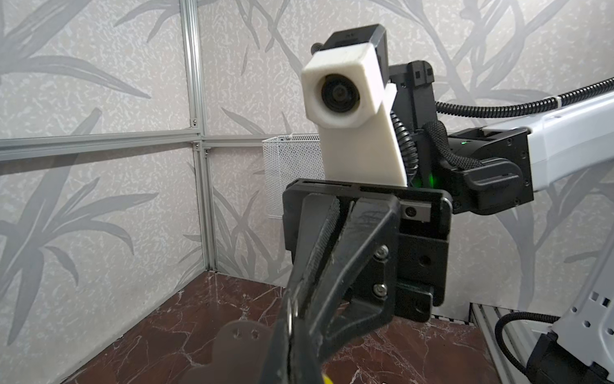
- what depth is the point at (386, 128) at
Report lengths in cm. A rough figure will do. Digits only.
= 14
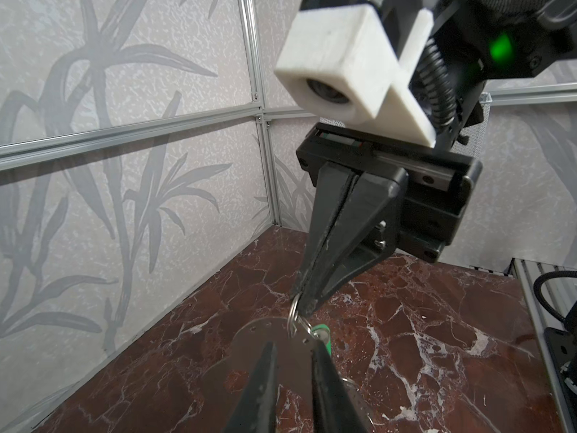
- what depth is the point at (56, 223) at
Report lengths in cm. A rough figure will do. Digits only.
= 44
